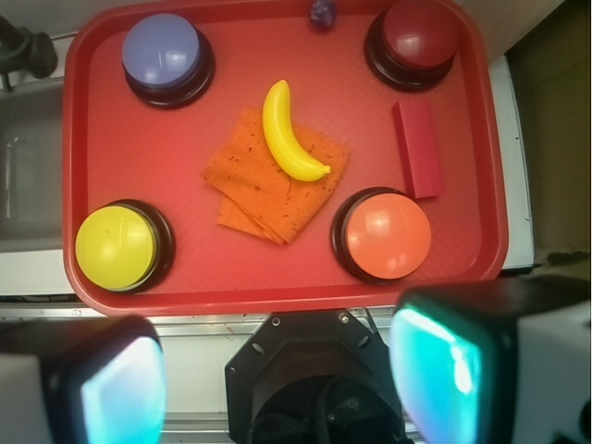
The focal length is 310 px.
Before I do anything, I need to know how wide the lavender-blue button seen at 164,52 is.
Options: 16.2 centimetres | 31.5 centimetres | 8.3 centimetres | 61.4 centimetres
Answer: 8.3 centimetres
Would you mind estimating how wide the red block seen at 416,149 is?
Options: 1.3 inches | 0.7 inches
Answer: 1.3 inches
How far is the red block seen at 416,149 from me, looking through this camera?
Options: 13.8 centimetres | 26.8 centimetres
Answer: 26.8 centimetres
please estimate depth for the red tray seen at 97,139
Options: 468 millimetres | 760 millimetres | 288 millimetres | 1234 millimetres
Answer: 288 millimetres
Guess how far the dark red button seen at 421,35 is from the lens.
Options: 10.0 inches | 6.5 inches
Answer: 10.0 inches
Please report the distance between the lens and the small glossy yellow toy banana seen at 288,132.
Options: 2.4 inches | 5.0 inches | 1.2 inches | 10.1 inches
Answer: 10.1 inches
